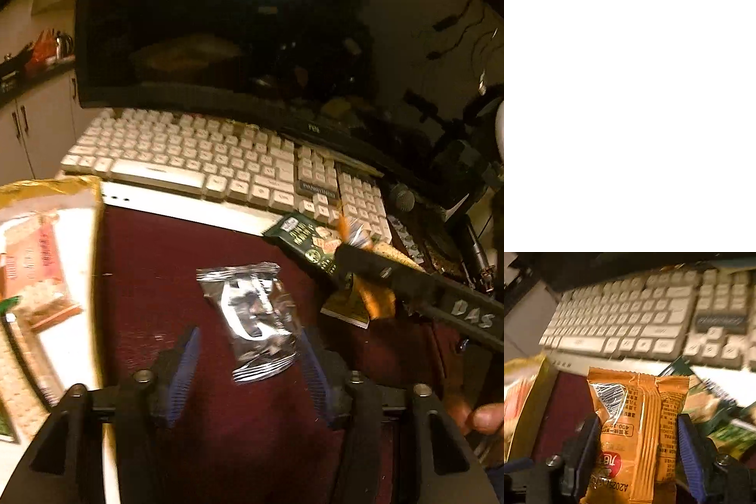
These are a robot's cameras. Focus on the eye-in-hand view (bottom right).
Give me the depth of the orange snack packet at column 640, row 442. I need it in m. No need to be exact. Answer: The camera is 0.10 metres from the orange snack packet at column 640, row 442.
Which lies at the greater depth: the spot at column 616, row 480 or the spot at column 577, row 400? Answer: The spot at column 577, row 400 is further.
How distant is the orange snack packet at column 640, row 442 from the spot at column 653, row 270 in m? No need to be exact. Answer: It comes to 0.26 metres.
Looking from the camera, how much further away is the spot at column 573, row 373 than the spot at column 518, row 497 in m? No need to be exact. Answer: About 0.24 metres further away.
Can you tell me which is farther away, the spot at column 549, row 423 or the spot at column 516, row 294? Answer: The spot at column 516, row 294, it's more distant.
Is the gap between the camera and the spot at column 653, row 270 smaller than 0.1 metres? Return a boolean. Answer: false
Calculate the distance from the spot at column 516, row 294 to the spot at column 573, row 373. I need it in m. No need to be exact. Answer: About 0.92 metres apart.
